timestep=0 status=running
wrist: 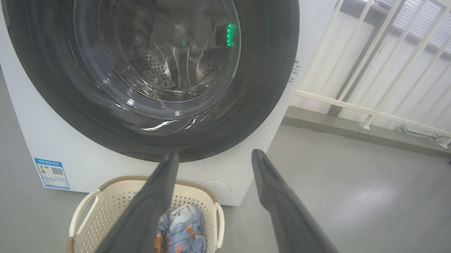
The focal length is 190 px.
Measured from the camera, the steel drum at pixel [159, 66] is 40.8 cm away.
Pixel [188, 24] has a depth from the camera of 36.3 cm.
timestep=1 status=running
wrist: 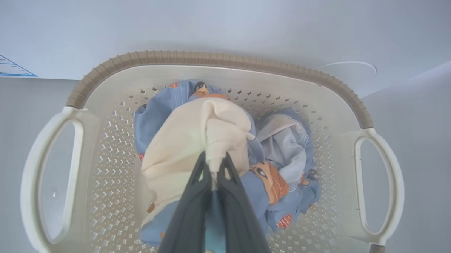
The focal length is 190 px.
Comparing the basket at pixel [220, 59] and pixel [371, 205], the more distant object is pixel [371, 205].
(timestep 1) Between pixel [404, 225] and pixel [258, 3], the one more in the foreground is pixel [258, 3].
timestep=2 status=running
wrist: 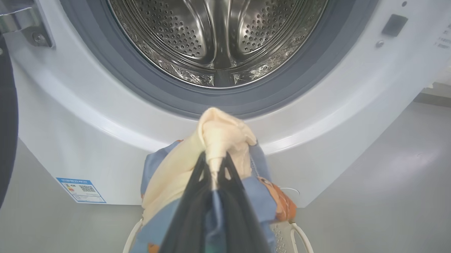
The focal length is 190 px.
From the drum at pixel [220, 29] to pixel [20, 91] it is 45.5 cm.
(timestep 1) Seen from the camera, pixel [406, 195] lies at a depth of 32.4 cm.
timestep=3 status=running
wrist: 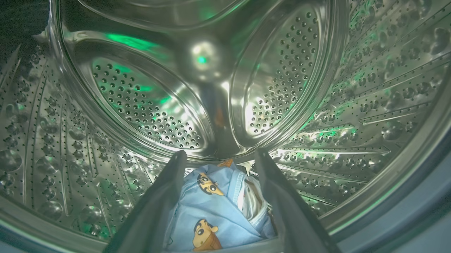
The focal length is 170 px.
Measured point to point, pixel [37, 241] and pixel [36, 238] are 0.3 cm apart.
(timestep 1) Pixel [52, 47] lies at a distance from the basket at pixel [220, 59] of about 19.1 cm.
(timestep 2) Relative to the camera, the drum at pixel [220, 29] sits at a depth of 52.6 cm.
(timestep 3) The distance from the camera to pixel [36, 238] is 11.4 cm.
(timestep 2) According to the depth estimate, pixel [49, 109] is 23.8 cm from the camera.
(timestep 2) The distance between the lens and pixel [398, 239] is 49.7 cm.
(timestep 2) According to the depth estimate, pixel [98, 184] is 36.5 cm from the camera.
